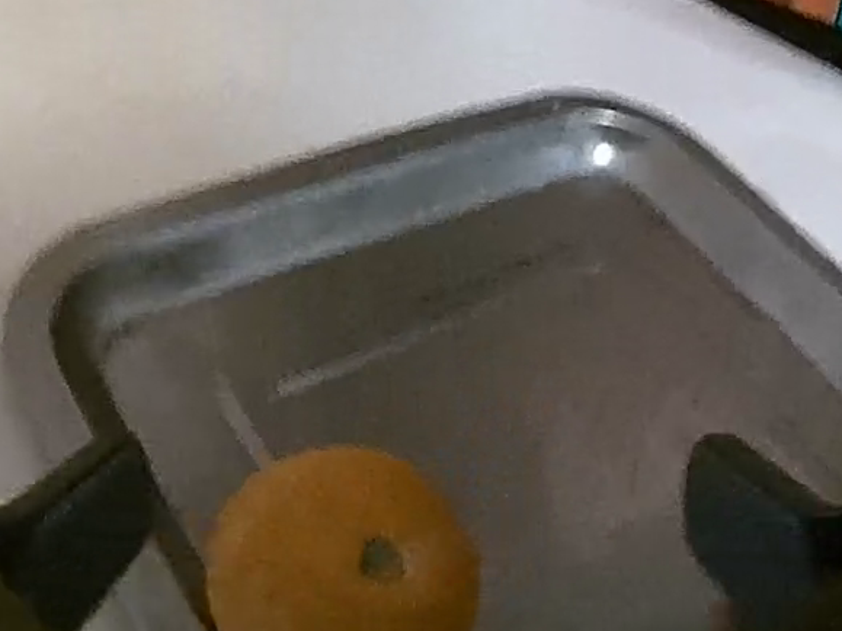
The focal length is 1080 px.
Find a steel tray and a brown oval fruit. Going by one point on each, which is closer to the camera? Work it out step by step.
Steel tray: pixel (524, 300), depth: about 27.5 cm
Brown oval fruit: pixel (338, 563), depth: about 16.7 cm
Compare the depths: 16.7 < 27.5
Closer: brown oval fruit
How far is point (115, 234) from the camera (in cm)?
24.5
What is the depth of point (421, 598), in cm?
16.8
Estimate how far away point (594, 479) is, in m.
0.236
